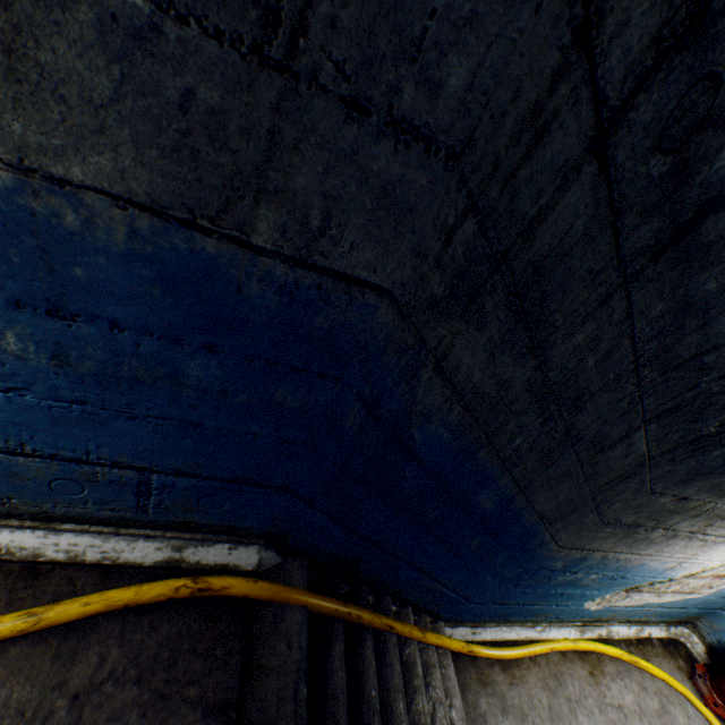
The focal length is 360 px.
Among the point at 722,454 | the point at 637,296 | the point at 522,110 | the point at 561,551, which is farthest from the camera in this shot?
the point at 561,551

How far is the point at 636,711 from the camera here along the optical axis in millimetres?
3279

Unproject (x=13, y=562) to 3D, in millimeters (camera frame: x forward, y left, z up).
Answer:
(1472, 1419, -812)

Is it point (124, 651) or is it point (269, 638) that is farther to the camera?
point (269, 638)

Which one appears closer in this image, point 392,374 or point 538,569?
point 392,374

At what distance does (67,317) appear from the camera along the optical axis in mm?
903

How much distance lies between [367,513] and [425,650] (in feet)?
5.61

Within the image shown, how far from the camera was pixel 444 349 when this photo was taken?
110 cm

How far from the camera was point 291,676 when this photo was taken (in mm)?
1530

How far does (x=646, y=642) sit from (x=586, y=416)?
432 cm

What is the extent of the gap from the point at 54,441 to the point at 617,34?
1756mm

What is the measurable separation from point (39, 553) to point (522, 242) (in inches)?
83.0

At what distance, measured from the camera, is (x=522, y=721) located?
9.44 feet

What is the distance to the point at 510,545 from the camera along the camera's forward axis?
6.97ft

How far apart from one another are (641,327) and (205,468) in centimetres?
153

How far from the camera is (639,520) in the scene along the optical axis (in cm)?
208

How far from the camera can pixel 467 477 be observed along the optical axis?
1587 millimetres

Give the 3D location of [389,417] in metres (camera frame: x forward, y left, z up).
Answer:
(1.27, -0.09, -0.19)

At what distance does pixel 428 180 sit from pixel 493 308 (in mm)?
405

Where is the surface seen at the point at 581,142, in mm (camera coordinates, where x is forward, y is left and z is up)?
(753, -455, 458)

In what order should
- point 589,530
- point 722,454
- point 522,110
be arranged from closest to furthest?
point 522,110 < point 722,454 < point 589,530

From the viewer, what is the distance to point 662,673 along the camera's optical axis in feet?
11.8

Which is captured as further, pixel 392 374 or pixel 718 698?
pixel 718 698
